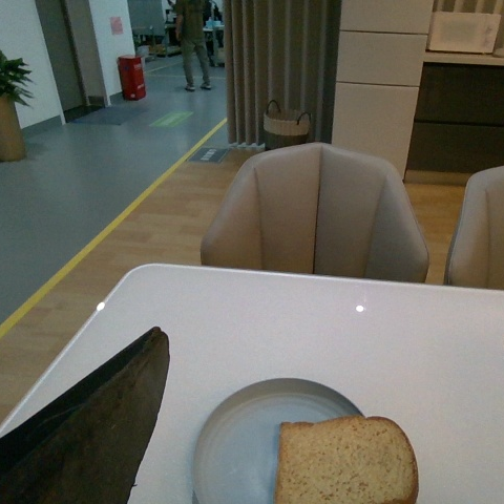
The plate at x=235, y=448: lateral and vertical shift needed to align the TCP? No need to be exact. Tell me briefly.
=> Move 78 mm left and 335 mm down to align with the plate at x=235, y=448.
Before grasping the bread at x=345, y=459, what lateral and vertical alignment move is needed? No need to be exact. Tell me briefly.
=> Roughly 36 mm right and 305 mm down.
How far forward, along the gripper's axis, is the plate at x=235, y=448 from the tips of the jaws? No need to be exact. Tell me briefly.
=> Close to 210 mm.
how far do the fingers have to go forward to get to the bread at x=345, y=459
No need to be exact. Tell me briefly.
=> Close to 177 mm.
